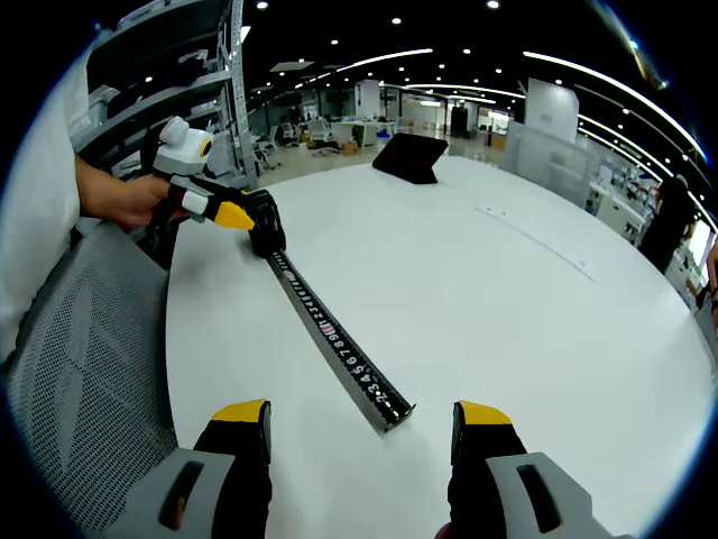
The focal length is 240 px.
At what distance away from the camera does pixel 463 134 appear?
4.57m

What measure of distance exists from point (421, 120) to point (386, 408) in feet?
20.27

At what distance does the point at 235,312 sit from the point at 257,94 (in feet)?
20.10

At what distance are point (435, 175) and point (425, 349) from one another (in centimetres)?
54.5

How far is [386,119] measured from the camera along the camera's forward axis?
434.6 centimetres

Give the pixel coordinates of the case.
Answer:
[267, 230]

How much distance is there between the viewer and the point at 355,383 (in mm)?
172

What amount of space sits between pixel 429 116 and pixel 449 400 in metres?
6.27

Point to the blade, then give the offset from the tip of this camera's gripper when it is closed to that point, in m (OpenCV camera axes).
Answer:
(331, 338), offset (-0.032, -0.014, 0.082)

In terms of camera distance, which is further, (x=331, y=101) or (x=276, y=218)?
(x=331, y=101)

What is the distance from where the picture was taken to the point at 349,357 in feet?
0.63

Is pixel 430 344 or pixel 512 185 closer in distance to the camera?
pixel 430 344

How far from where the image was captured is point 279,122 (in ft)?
14.50

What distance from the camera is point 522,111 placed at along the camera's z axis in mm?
3054

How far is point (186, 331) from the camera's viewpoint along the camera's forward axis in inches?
8.70

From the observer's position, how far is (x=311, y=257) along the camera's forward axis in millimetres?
313

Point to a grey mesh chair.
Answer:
(79, 383)

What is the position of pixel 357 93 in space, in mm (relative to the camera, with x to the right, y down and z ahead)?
(-121, -4621, 4369)

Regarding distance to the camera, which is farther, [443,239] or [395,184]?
[395,184]

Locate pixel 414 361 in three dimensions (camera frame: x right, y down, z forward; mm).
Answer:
(46, 66, 198)
